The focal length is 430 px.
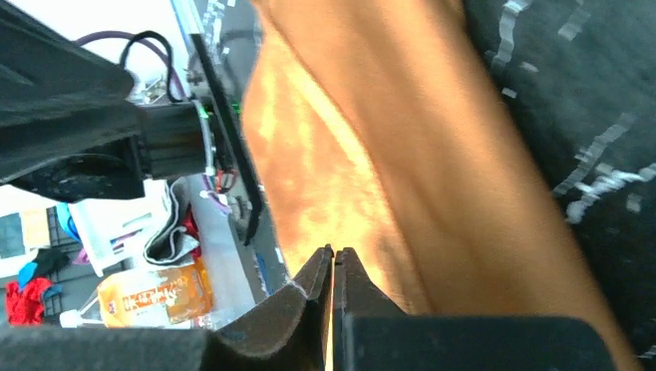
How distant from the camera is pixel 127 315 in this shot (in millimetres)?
626

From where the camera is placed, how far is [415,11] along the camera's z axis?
0.106 metres

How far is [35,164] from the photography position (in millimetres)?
197

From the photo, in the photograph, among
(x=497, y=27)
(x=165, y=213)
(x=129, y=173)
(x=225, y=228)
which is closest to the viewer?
(x=497, y=27)

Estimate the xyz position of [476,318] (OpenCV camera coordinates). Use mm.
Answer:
(12, 11, 33)

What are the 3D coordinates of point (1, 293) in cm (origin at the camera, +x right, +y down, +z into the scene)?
(-169.2, 56.3, 230.2)

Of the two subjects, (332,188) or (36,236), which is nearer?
(332,188)

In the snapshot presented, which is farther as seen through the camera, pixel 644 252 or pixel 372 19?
pixel 372 19

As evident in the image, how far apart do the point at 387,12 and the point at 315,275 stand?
7.0 centimetres

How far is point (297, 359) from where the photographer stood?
0.067m

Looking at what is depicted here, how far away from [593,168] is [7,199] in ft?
1.209

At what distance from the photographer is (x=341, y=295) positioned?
0.319 feet

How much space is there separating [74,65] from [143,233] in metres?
0.610

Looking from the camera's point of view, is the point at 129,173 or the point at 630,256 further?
the point at 129,173

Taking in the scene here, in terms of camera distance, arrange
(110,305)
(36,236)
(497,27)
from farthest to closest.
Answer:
(36,236) > (110,305) > (497,27)

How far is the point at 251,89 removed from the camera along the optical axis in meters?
0.231

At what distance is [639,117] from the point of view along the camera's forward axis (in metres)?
0.075

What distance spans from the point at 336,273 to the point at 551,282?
55 millimetres

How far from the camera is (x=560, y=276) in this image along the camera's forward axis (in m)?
0.086

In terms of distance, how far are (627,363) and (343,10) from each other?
0.113 metres

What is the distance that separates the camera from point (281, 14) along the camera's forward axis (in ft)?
0.529

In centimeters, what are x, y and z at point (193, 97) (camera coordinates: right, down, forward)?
(-12.0, -7.9, 40.1)

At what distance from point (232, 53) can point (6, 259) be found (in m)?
2.732
